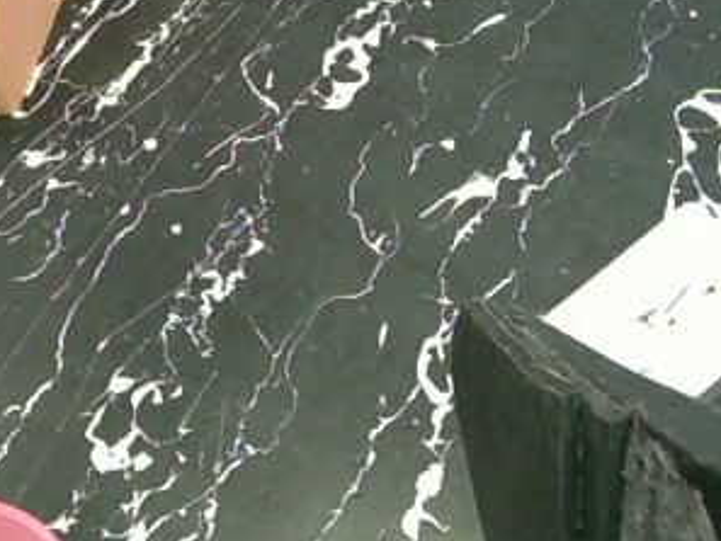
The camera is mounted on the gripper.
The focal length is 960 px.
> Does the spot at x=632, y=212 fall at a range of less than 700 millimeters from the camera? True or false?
True.
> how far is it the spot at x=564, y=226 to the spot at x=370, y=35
I get 133 millimeters.
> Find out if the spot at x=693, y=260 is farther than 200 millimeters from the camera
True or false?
True.
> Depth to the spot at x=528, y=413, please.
Looks like 121 millimeters.
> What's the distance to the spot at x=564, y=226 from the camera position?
About 411 millimeters.
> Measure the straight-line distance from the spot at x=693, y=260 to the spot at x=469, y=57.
148 millimeters
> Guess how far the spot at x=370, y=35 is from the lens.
461 millimeters.
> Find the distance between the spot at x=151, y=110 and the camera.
It's 446 millimeters away.
